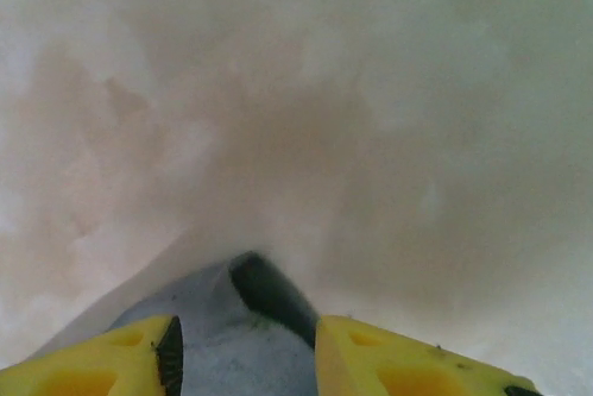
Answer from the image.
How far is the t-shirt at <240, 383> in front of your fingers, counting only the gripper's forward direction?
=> Around 0.008 meters.
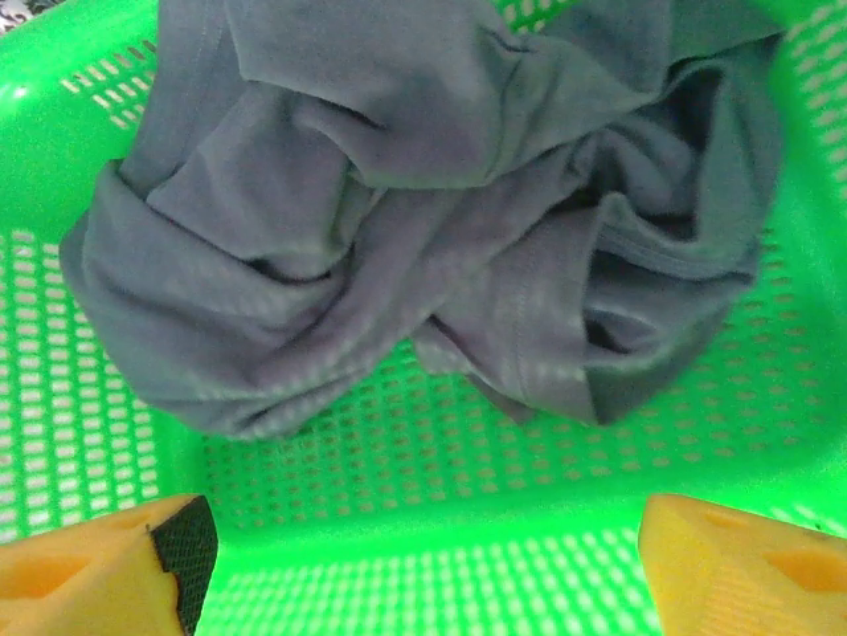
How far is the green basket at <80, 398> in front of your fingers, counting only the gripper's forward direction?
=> Around 0.129 meters.
